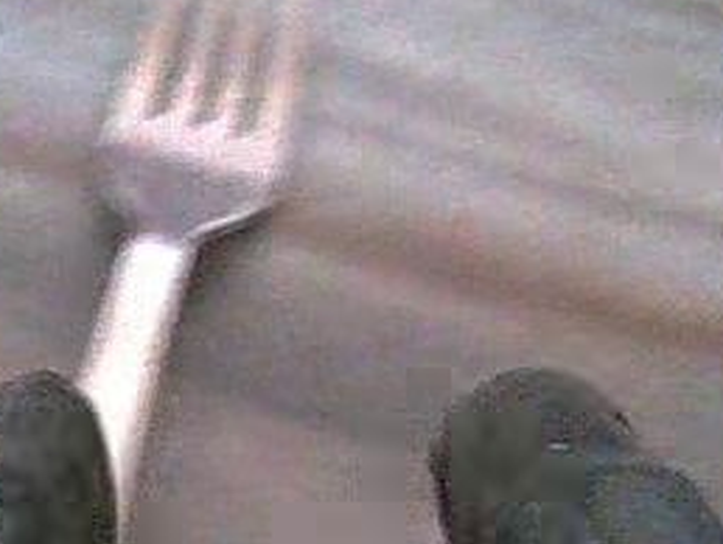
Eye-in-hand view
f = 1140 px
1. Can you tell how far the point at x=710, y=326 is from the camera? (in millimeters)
about 149 millimeters
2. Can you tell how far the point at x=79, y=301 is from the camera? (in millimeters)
about 129 millimeters
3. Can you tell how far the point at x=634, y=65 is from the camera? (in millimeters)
about 181 millimeters
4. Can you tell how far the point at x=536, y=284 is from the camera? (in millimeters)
about 147 millimeters
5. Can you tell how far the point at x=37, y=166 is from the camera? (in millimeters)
about 141 millimeters
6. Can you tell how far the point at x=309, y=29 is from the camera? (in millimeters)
about 169 millimeters
